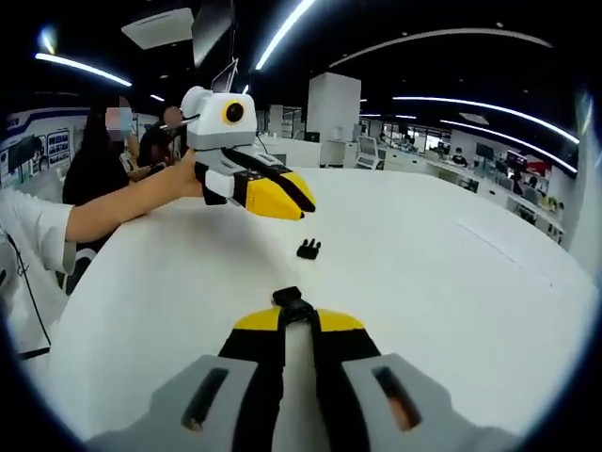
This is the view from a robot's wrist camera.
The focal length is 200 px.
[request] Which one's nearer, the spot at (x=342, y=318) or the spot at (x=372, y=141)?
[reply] The spot at (x=342, y=318).
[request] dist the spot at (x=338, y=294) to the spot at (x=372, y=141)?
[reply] Roughly 3314 mm.
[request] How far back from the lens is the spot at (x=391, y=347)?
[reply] Roughly 106 mm.
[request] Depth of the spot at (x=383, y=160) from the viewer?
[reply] Roughly 2920 mm.
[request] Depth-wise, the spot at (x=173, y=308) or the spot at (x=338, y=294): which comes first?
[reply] The spot at (x=173, y=308).
